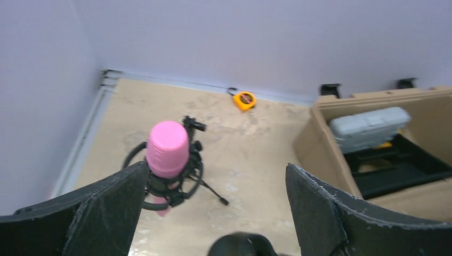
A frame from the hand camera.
What side-to-side motion aligns the claw with the tan case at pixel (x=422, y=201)? No need to be exact.
Answer:
Something like 34 cm right.
Side of the pink microphone at pixel (x=168, y=143) with respect to the end effector: left or right?
Answer:
Hmm, left.
Along the direction of approach, how far does the pink microphone at pixel (x=168, y=143) lie ahead of the tips? No need to be exact.
Answer:
About 6 cm, forward only.
